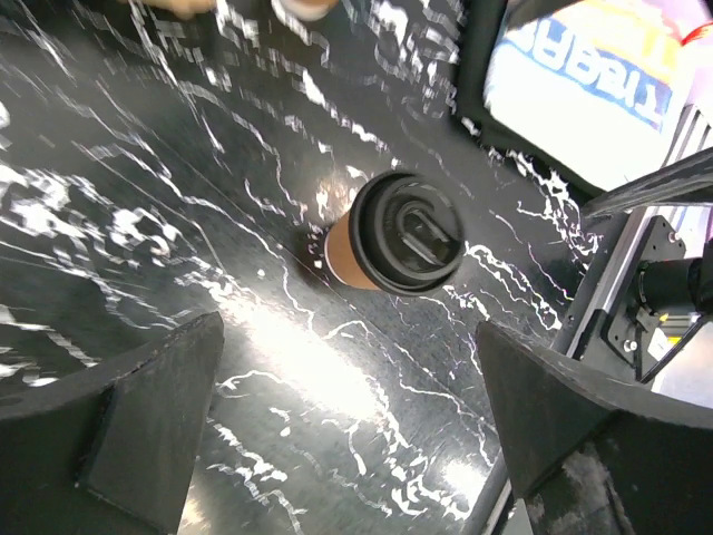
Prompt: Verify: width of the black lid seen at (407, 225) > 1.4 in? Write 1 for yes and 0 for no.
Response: 1

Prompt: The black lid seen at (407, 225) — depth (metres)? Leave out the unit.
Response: 0.286

